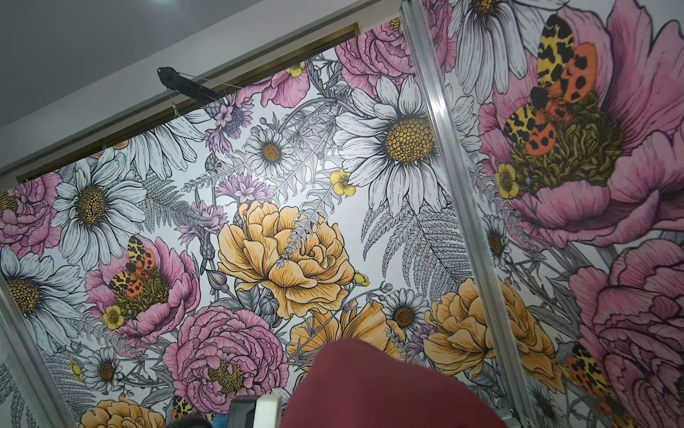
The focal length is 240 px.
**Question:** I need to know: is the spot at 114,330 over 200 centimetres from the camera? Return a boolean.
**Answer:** false

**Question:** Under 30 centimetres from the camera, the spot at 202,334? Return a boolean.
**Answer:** false

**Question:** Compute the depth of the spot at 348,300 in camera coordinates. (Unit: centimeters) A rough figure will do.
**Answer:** 62 centimetres

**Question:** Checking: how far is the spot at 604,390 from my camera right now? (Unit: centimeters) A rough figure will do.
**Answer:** 36 centimetres

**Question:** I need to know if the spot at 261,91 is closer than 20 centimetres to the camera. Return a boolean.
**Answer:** false

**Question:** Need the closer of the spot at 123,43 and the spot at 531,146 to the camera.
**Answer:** the spot at 531,146

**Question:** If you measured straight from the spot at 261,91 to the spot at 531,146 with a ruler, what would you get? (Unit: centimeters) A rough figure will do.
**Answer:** 55 centimetres

